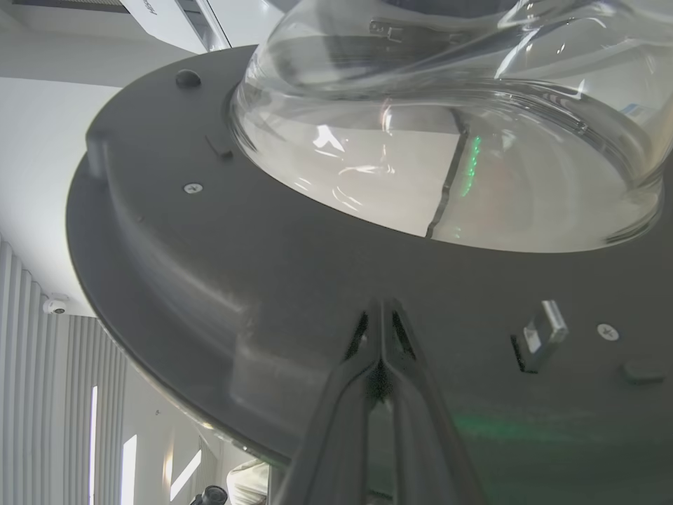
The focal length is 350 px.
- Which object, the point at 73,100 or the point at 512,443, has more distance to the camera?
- the point at 73,100
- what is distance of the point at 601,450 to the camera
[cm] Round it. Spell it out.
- ten centimetres
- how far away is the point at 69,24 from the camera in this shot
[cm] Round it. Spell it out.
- one hundred forty-five centimetres
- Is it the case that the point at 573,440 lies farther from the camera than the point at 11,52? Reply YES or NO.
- NO
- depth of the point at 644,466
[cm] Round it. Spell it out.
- ten centimetres
